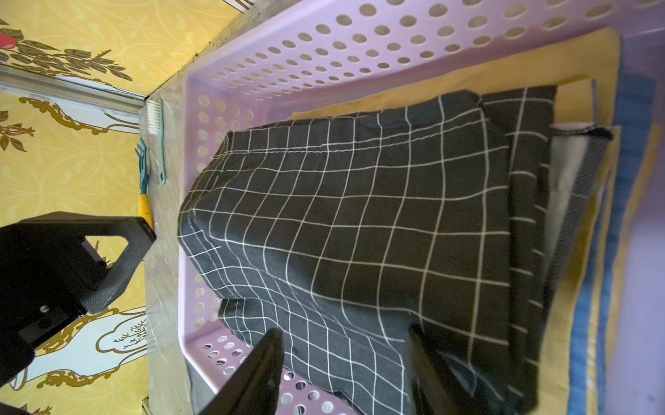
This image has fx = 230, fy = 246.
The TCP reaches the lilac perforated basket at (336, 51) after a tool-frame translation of 0.003 meters left, 0.105 meters up and 0.113 meters forward.
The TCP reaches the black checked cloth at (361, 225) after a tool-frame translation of 0.011 meters right, 0.028 meters up and 0.040 meters forward.
